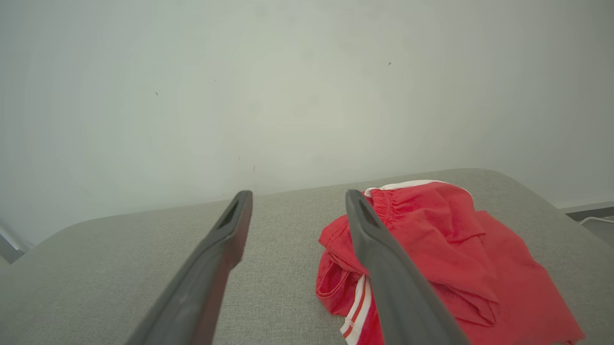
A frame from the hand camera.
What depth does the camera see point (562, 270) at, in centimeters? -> Roughly 22.4 cm
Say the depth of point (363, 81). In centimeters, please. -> Roughly 52.5 cm
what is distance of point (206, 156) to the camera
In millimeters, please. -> Roughly 633 mm
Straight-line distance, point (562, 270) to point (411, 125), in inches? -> Roughly 15.6 in
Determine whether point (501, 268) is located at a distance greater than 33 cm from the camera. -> No
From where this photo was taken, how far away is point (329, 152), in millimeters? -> Roughly 605 mm
